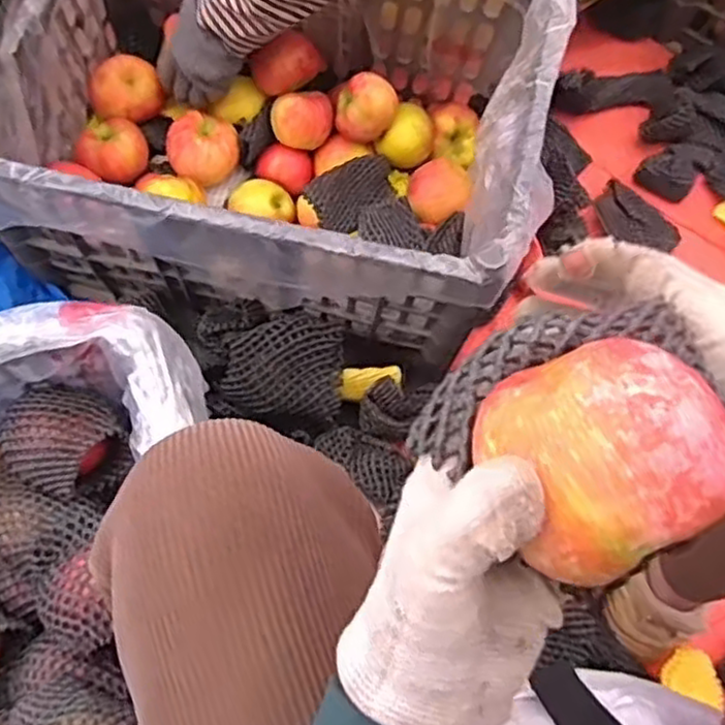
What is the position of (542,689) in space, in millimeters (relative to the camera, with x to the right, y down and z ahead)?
(111, 197, 478)

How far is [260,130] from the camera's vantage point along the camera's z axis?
2.699 feet

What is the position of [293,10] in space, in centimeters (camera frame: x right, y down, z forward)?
(-6.7, -35.2, 70.8)

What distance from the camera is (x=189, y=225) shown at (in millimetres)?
582

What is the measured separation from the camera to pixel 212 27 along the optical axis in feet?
2.359

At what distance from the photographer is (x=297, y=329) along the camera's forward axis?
70.2 cm

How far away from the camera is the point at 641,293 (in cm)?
30.8

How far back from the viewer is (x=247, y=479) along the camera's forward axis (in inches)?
14.43

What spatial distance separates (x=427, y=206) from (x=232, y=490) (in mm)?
542

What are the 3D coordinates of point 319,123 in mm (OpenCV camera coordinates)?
(-47, -272, 811)

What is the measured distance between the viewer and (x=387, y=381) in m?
0.725

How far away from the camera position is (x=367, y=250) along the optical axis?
0.575 metres

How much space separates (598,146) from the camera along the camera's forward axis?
3.138 ft
